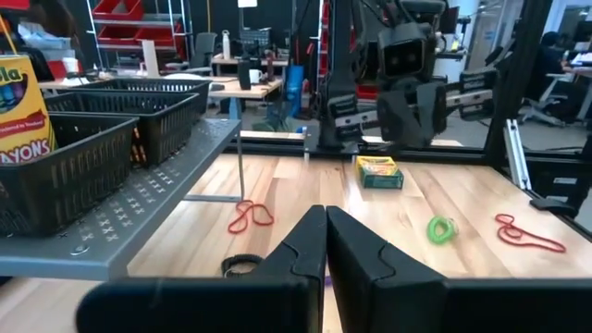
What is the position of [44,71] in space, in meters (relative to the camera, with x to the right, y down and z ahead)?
(-1.675, -0.644, 1.957)

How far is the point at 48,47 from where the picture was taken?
6.701ft

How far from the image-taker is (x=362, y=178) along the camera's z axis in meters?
0.566

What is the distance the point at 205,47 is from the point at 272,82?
4.668ft

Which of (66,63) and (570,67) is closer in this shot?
(66,63)

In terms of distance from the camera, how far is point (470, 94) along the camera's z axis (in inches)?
12.84

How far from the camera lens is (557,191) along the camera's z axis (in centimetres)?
66.6

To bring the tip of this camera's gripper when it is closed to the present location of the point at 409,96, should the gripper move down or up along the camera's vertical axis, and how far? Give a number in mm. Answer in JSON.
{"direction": "up", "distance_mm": 100}

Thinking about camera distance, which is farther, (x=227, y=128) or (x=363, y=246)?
(x=227, y=128)

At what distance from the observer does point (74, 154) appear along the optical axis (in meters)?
0.182

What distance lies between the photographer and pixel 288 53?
3.541 m

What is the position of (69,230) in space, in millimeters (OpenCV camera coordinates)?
(-146, 39, 189)

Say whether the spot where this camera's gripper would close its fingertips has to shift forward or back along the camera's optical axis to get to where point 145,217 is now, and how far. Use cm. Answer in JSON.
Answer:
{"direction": "forward", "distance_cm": 9.6}

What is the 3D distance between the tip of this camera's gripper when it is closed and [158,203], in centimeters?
16.3

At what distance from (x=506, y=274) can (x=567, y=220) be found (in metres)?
0.213

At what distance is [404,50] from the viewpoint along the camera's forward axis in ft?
1.051

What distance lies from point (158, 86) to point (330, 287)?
0.373 metres

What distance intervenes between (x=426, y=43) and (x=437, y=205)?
285 mm

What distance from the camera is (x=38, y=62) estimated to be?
6.386 ft

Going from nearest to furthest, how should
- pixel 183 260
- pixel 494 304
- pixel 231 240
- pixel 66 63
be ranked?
pixel 494 304
pixel 183 260
pixel 231 240
pixel 66 63

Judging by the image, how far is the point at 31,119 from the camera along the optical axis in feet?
0.725

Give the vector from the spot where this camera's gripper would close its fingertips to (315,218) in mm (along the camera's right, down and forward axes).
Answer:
(-5, -4, -17)

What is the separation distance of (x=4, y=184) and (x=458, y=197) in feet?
1.897

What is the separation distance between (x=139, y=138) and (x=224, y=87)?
1.800 m

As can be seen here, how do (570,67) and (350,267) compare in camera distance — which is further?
(570,67)

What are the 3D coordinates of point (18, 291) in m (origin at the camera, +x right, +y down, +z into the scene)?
(-0.297, 0.130, 0.315)

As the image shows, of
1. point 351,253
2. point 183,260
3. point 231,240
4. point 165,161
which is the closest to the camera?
point 351,253
